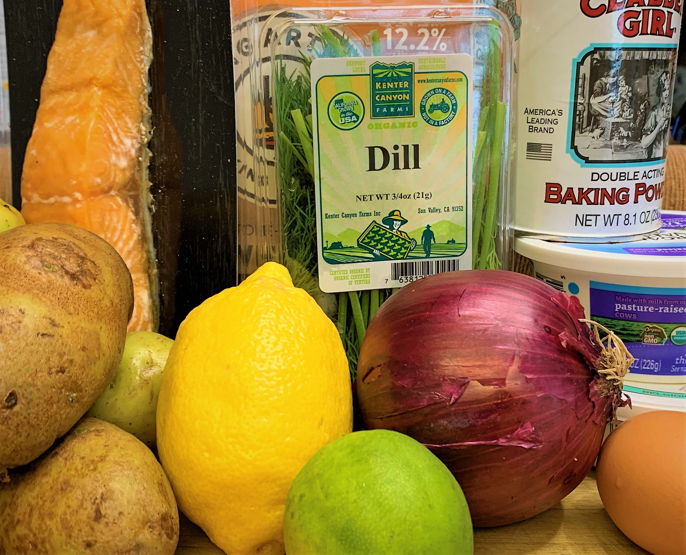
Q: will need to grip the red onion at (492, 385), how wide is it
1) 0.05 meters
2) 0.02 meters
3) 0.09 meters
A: 3
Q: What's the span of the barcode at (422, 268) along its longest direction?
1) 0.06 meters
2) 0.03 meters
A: 2
